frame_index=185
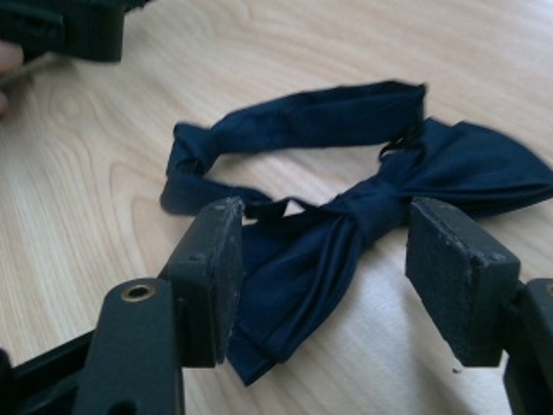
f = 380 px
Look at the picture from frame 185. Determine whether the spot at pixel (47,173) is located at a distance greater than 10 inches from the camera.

No.

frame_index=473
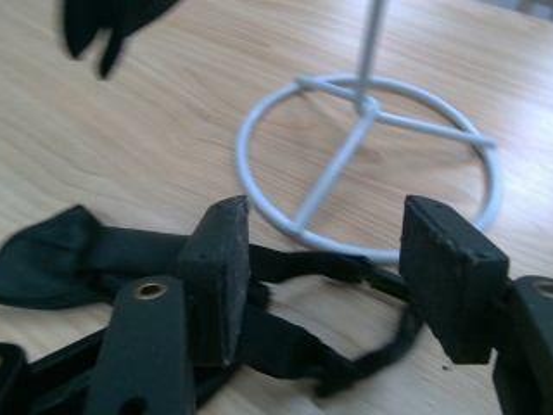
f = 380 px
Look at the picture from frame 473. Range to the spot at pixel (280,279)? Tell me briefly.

That's 5.4 inches.

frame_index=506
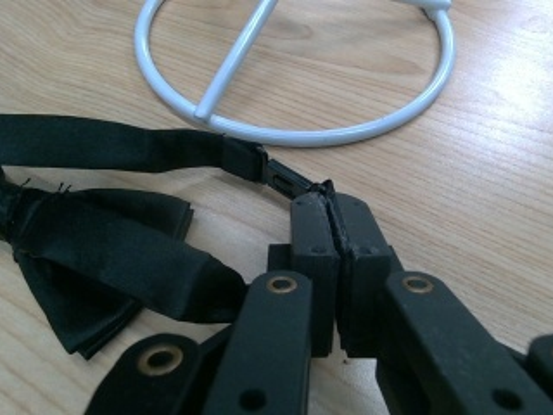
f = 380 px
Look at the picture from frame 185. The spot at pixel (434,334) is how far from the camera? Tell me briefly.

Roughly 4.1 inches.

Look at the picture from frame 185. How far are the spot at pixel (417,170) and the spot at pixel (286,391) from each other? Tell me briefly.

2.8 inches

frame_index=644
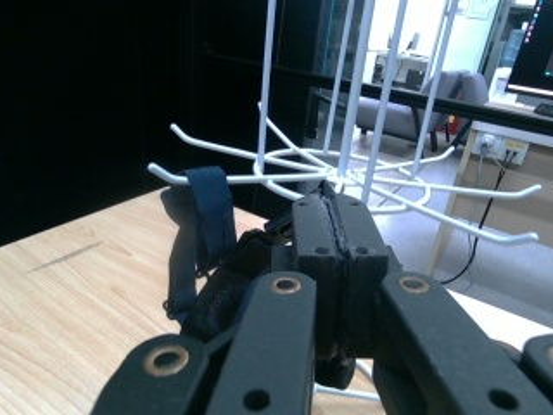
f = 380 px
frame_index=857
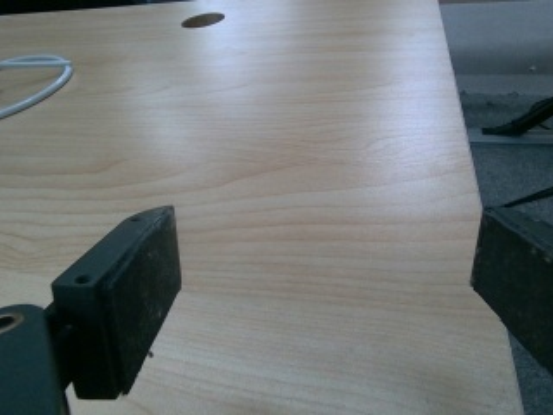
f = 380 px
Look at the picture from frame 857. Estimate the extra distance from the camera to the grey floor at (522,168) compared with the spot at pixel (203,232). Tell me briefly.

That's about 39.4 inches.

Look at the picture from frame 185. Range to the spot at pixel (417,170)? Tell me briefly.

I'd say 3.9 inches.

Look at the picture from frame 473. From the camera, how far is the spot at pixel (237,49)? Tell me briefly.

Depth: 10.4 inches.

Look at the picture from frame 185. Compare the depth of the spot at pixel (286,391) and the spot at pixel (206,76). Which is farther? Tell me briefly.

The spot at pixel (206,76) is more distant.

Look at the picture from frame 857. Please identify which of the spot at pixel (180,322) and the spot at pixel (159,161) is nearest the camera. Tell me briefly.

The spot at pixel (180,322) sits closer.

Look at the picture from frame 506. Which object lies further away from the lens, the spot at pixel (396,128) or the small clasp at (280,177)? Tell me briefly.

The farther one is the spot at pixel (396,128).

